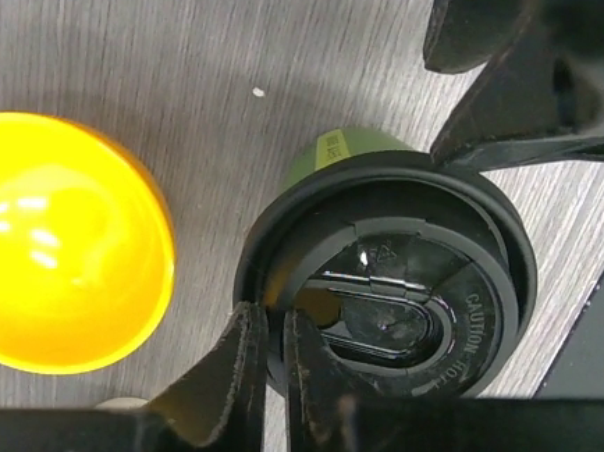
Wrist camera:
<question>How far should I advance the hand so its fingertips are level with the yellow bowl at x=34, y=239?</question>
<answer>8.3 centimeters forward.</answer>
<question>The black lid: left or right of the hand?</question>
<answer>Right, I think.</answer>
<question>For alignment with the yellow bowl, is a rightward move of the end effector required?</question>
<answer>no</answer>
